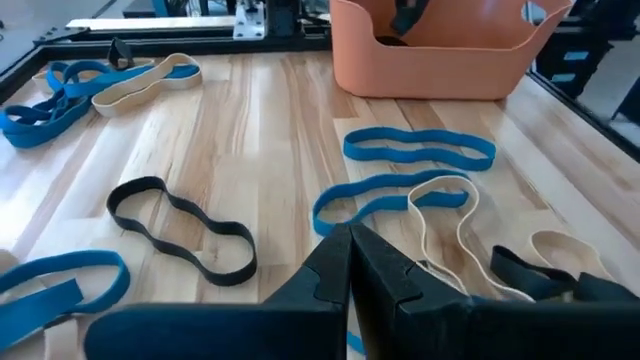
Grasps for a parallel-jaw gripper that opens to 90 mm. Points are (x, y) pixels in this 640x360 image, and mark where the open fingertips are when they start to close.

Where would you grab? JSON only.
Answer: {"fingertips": [[438, 230], [479, 241]]}

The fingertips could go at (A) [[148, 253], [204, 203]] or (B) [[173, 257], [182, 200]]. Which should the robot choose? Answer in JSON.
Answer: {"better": "A", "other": "too_narrow"}

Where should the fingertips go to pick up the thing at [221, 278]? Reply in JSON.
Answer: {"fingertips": [[145, 256], [210, 203]]}

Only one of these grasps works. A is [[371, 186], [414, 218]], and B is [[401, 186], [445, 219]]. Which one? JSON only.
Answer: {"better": "B", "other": "finger_hits_object"}

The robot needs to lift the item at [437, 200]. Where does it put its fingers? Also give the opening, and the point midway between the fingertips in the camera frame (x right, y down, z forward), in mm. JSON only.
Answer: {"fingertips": [[402, 186], [448, 219]], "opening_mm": 52, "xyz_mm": [92, 18, 290]}

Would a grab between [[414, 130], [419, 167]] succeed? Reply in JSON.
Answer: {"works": true}

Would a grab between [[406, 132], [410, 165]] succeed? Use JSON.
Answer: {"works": true}

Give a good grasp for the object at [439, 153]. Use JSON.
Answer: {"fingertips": [[414, 169], [419, 128]]}

